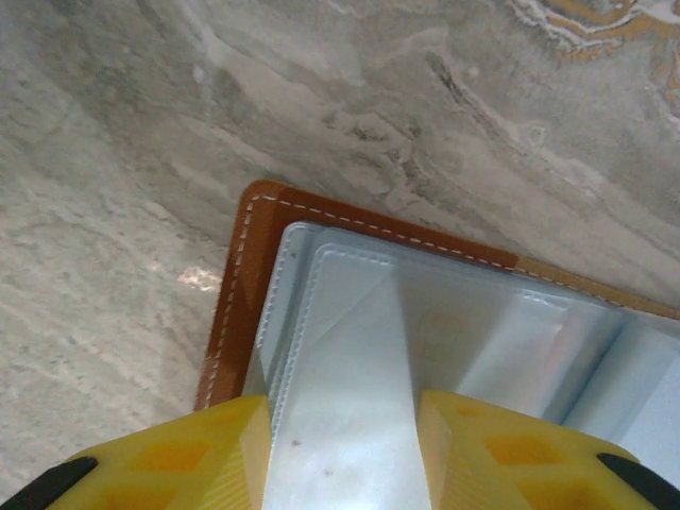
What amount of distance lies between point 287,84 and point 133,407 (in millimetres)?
93

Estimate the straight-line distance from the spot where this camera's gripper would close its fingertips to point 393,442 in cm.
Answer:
1.4

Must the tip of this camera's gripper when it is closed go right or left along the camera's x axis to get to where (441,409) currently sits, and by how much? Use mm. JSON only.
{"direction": "right", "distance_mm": 18}

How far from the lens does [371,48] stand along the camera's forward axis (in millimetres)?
78

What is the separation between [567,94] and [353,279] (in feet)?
0.176

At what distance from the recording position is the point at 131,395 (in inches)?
4.34

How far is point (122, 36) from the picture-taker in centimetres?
8.1

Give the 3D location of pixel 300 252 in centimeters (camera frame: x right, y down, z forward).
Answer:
(-0.8, -0.1, 8.4)

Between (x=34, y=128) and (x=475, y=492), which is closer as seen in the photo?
(x=475, y=492)

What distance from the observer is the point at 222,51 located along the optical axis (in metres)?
0.080

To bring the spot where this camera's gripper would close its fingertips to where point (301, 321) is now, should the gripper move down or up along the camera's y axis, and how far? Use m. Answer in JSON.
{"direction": "up", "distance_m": 0.022}

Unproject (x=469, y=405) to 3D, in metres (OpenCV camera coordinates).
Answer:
(0.025, 0.030, 0.082)

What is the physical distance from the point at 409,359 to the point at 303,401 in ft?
0.083

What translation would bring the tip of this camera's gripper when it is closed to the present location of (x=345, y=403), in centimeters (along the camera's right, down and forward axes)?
(0.0, -0.3, -0.1)

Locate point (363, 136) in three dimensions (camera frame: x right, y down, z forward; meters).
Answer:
(0.004, -0.024, 0.083)

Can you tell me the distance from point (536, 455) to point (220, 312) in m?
0.067

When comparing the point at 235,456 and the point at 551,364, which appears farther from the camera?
the point at 551,364

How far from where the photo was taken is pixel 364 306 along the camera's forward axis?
0.085 meters

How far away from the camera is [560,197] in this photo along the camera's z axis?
3.29 inches

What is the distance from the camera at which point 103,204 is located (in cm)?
9.3

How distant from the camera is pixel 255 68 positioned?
81mm

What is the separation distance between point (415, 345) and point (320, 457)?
0.037 meters

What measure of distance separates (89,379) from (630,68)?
0.142m

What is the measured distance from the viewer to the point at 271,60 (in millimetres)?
80

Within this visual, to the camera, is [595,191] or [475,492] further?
[595,191]
